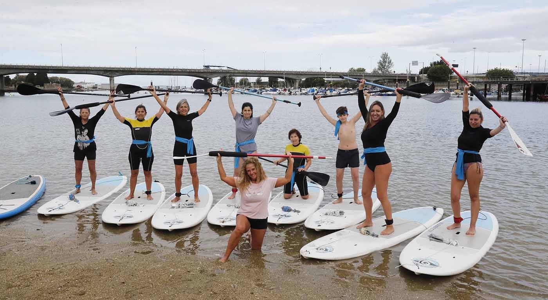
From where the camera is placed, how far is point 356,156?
7.34 m

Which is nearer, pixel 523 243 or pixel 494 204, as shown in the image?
pixel 523 243

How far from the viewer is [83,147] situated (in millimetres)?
7891

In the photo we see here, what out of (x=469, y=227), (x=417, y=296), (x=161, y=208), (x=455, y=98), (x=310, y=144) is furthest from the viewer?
(x=455, y=98)

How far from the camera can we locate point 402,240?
6039 millimetres

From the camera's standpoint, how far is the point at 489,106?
5910 millimetres

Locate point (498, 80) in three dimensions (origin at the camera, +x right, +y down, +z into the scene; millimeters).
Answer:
(38935, -12030, 68312)

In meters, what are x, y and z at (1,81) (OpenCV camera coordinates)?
(-53.65, -13.54, 77.75)

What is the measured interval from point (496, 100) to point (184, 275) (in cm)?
7285

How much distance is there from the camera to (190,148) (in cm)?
730

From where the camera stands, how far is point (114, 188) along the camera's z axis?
8.88 meters

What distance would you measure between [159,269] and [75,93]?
4796 millimetres

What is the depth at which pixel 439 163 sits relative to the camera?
13086 mm

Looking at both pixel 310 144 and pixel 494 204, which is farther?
pixel 310 144

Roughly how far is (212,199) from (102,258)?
8.92 feet

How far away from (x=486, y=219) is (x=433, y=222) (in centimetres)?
83

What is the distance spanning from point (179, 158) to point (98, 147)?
11956mm

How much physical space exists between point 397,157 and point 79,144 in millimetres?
10501

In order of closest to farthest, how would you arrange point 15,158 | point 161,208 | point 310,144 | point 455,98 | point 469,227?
point 469,227, point 161,208, point 15,158, point 310,144, point 455,98

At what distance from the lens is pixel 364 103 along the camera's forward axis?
595 cm

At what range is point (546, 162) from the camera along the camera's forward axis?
12906 mm

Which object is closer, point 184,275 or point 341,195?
point 184,275

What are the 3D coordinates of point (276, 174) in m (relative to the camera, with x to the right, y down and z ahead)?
(0.07, 0.71, 11.38)
